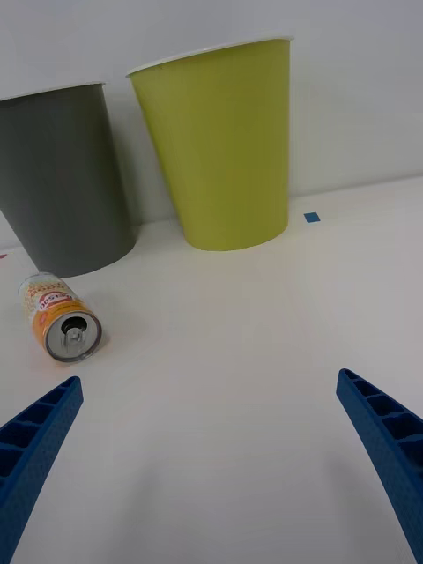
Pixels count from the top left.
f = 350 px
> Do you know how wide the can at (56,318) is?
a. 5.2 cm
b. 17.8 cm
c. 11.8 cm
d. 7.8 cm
a
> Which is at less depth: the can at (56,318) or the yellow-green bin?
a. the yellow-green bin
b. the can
b
